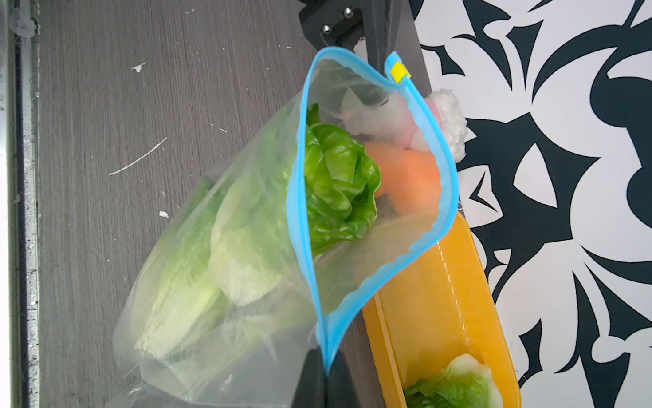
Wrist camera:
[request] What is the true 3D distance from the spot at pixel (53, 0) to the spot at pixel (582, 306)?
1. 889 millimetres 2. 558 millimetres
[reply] 1
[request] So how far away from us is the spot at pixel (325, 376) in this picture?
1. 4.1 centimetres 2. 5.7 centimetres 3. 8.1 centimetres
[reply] 3
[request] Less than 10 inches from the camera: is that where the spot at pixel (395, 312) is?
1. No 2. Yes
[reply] 1
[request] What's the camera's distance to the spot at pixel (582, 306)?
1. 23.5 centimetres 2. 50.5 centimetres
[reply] 2
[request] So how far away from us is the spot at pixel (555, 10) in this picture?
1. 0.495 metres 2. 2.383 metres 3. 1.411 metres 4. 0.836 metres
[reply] 1
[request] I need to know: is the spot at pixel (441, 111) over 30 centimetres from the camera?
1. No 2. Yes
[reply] 2
